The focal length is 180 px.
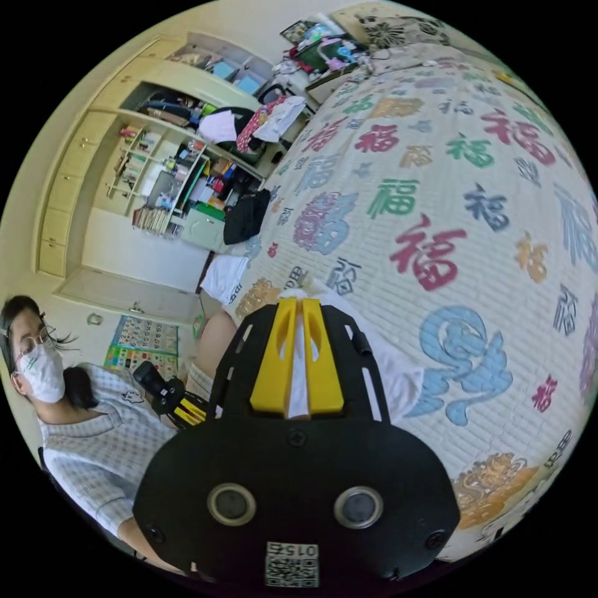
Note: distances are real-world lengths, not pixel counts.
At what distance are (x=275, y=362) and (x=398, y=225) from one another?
0.967 feet

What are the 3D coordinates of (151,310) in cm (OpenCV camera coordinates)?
(-182.3, 7.2, 168.6)

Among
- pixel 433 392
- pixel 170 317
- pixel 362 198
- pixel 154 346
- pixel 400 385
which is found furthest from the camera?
pixel 170 317

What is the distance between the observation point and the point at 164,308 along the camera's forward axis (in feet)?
6.26

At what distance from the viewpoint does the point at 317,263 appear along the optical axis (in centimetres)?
36.5

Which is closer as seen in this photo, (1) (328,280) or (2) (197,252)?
(1) (328,280)

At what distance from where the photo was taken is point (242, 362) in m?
0.07

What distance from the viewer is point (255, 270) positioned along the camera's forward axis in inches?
21.83

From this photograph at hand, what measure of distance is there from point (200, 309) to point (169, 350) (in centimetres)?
98.4

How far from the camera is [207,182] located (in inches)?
67.51

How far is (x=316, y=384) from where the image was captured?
0.216 ft

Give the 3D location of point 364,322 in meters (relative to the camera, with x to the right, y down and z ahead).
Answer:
(0.102, 0.028, 0.266)

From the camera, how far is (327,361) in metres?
0.07

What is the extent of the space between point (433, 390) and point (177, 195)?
231.1cm

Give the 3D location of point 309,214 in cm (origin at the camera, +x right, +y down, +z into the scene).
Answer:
(2.4, -23.0, 41.5)

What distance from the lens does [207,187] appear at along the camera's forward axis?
1728mm

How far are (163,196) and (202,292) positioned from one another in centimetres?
155.5

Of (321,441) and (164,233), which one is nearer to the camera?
(321,441)

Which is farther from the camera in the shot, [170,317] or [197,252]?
[197,252]

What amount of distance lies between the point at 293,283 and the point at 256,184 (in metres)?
2.01

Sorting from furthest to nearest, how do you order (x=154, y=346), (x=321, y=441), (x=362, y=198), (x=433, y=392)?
(x=154, y=346), (x=362, y=198), (x=433, y=392), (x=321, y=441)

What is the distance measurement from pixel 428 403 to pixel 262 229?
64.8 cm

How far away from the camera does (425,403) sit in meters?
0.18
